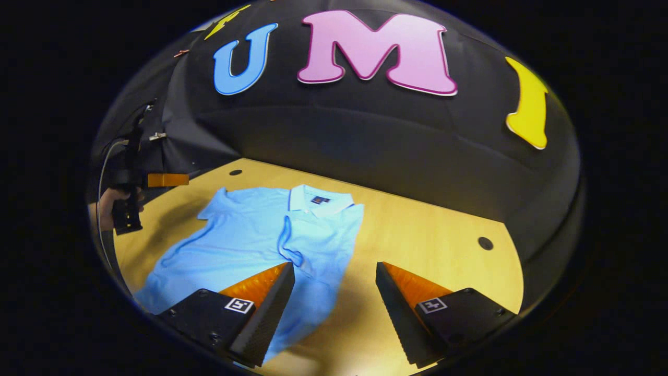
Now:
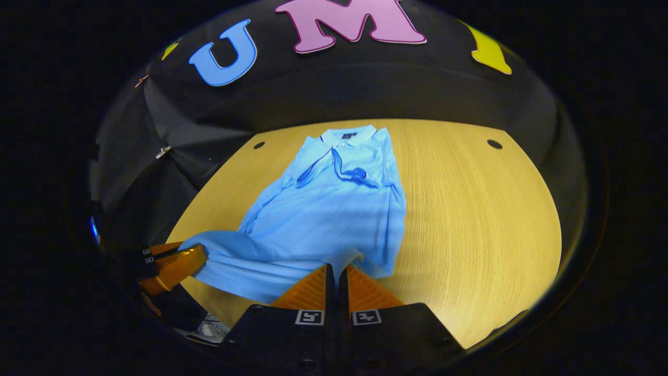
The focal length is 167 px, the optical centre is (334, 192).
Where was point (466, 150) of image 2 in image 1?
[449, 249]
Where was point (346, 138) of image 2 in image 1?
[315, 203]
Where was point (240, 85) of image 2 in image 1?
[238, 101]
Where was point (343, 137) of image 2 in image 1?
[313, 199]
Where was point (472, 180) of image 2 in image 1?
hidden
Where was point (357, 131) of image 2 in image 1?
[332, 197]
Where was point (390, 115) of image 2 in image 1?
[377, 184]
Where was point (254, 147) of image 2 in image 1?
[231, 173]
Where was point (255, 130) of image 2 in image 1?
[243, 153]
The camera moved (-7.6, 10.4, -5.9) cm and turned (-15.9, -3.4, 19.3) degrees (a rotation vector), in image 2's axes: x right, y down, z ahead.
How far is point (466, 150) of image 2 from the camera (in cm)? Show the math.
Match in image 1: (449, 249)
Lens distortion: too large to triangulate
Depth by eye: about 35.0 cm
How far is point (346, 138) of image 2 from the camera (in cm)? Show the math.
Match in image 1: (315, 203)
Lens distortion: too large to triangulate
Depth by eye: about 47.4 cm
